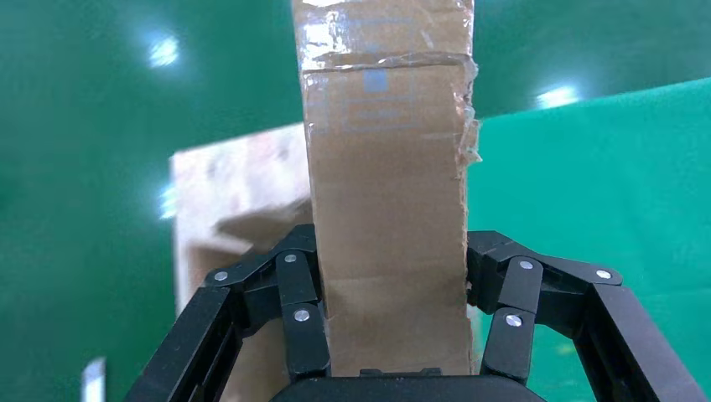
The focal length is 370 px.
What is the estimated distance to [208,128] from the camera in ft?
2.083

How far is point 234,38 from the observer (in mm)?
654

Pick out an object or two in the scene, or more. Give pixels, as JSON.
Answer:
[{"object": "box", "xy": [385, 167]}]

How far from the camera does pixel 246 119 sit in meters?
0.630
